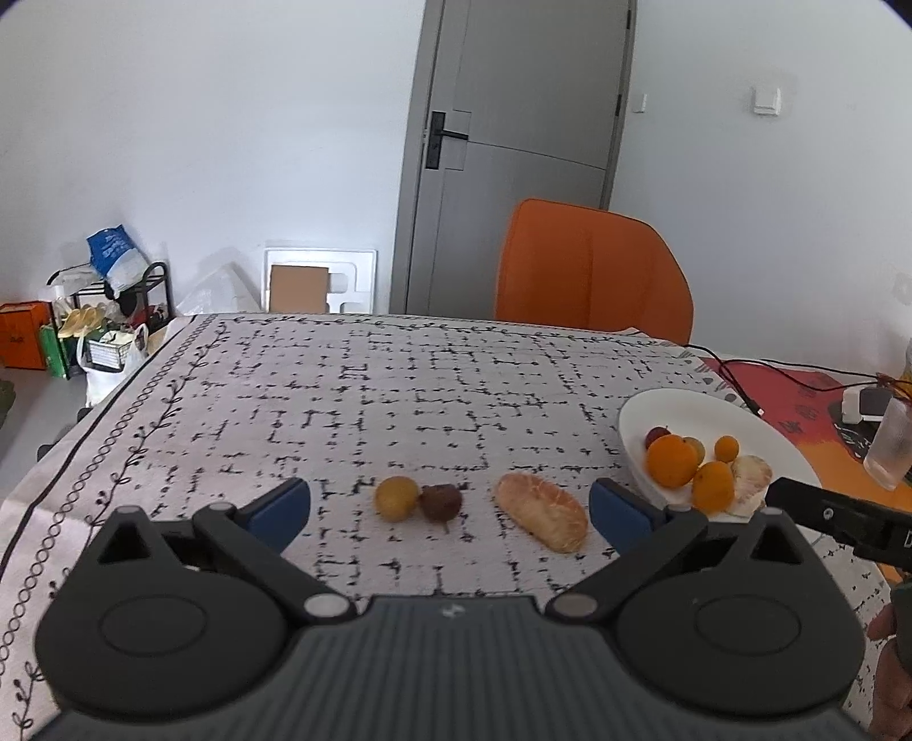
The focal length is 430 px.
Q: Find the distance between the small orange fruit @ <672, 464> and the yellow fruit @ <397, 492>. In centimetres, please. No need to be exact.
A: approximately 20 cm
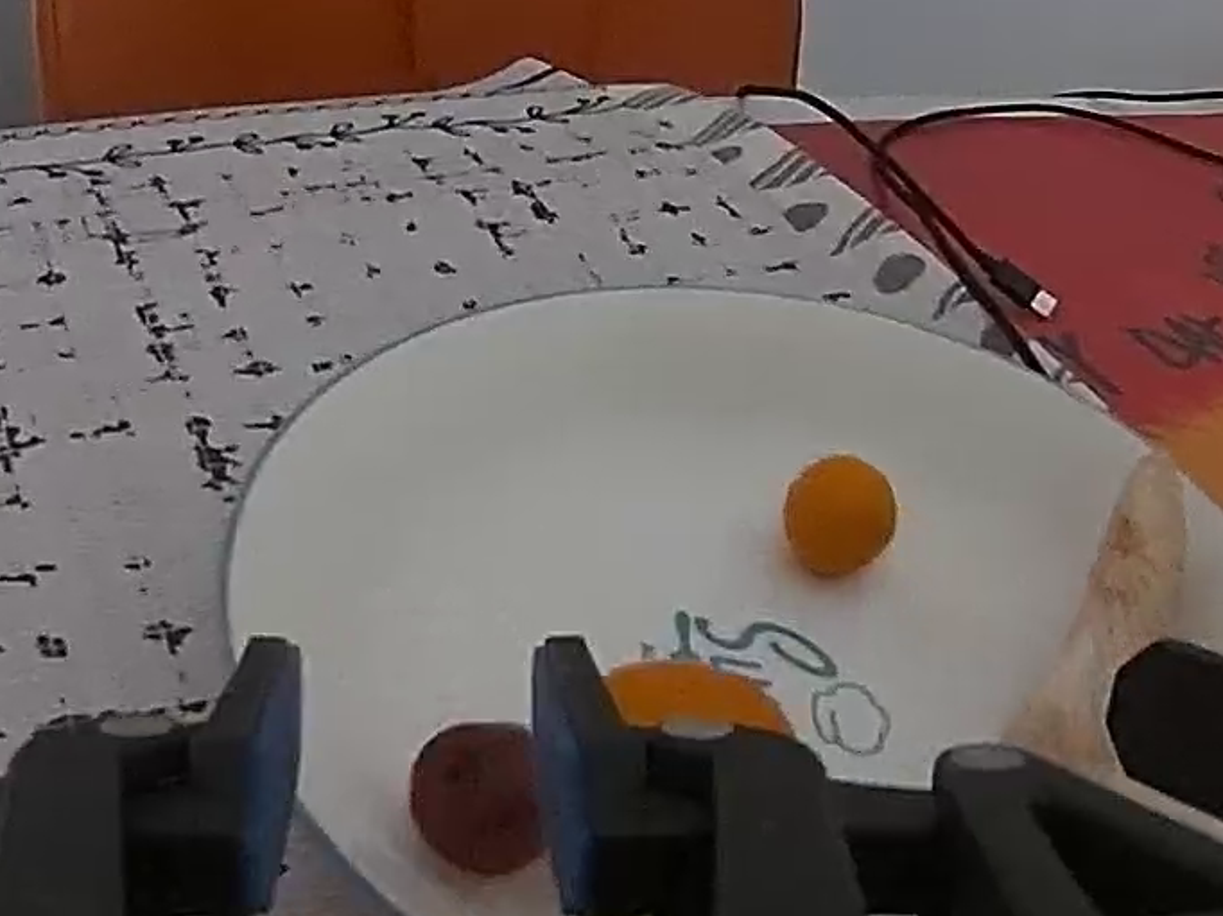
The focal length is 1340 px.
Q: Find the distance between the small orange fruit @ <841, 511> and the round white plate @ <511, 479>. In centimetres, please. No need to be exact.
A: approximately 7 cm
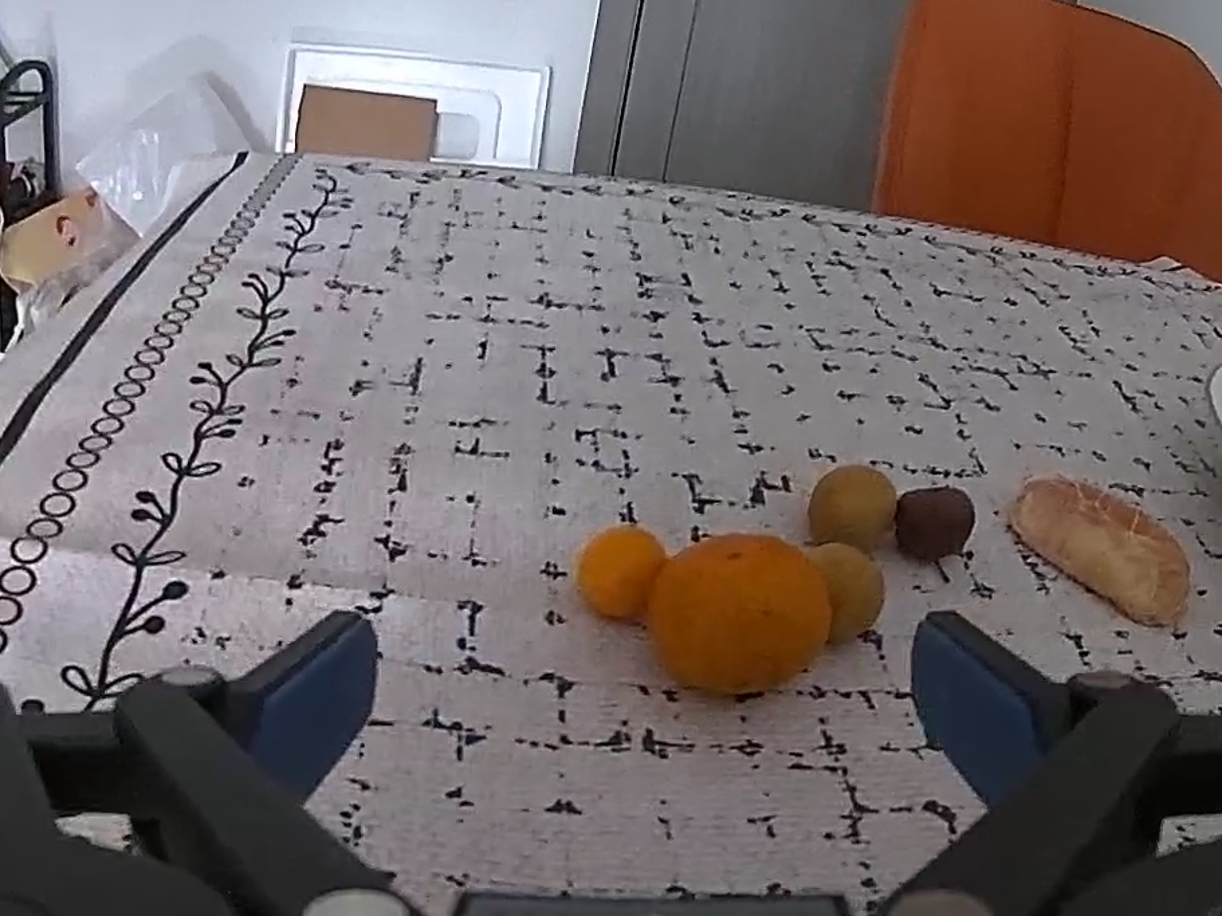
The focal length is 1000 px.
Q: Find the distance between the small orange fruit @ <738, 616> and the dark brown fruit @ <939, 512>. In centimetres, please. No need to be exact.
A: approximately 9 cm
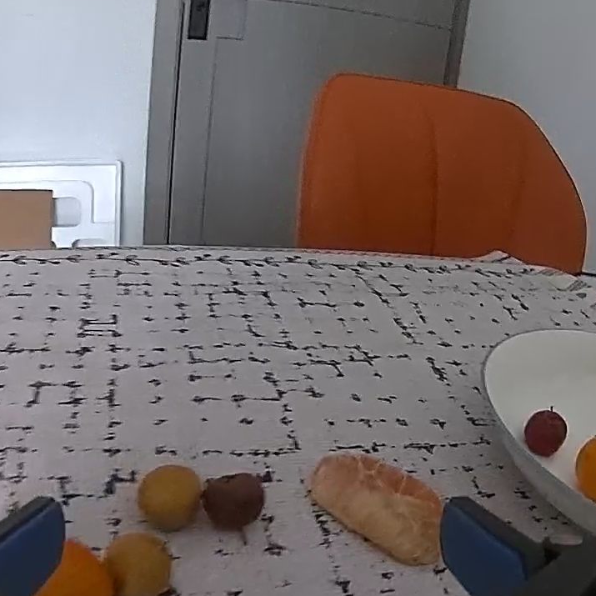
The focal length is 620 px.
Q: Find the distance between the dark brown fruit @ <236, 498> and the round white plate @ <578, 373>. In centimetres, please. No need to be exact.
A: approximately 25 cm
